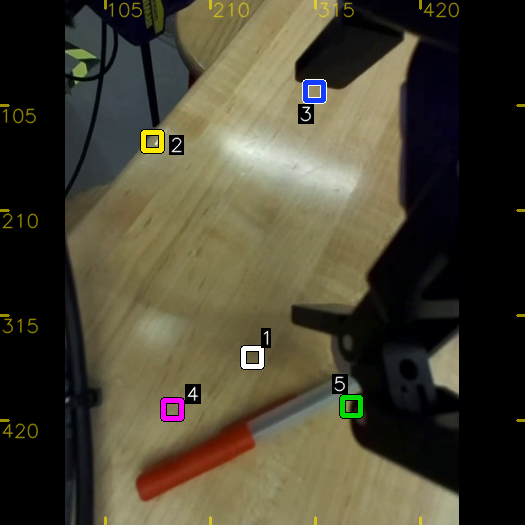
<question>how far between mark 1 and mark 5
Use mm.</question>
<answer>Around 60 mm, point to point.</answer>
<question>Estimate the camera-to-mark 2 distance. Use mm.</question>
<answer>About 193 mm from the camera.</answer>
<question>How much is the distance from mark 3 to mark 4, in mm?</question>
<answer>~175 mm</answer>
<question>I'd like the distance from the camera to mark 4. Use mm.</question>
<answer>It's roughly 150 mm from the lens.</answer>
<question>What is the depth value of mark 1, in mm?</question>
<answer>162 mm or so.</answer>
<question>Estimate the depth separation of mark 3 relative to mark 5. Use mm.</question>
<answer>My estimate is 111 mm.</answer>
